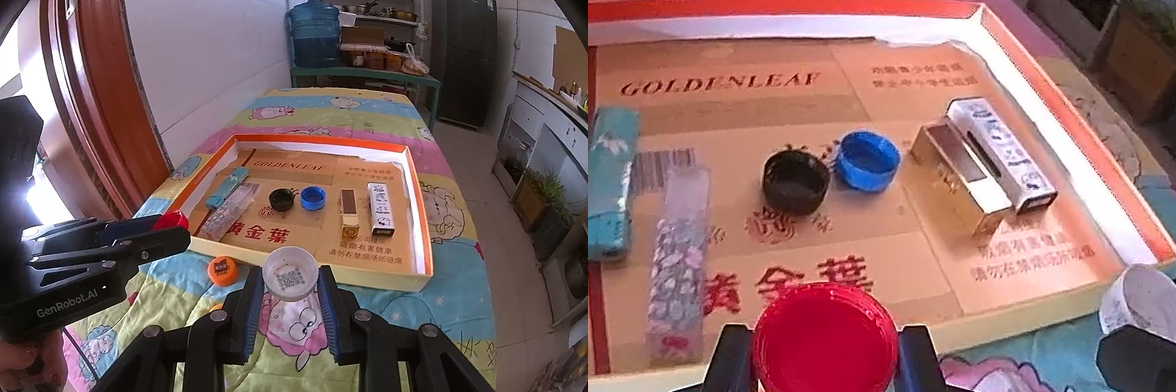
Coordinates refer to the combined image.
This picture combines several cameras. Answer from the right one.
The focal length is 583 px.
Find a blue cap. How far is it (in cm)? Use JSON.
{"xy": [866, 162], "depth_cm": 28.9}
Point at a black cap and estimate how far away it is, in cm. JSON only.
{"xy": [796, 178], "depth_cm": 27.1}
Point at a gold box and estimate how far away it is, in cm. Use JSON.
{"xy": [954, 174], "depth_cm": 27.9}
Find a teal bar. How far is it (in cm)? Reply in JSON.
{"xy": [603, 180], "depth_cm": 23.8}
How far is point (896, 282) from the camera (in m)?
0.249
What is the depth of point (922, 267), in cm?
25.7
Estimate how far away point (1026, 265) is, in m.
0.269
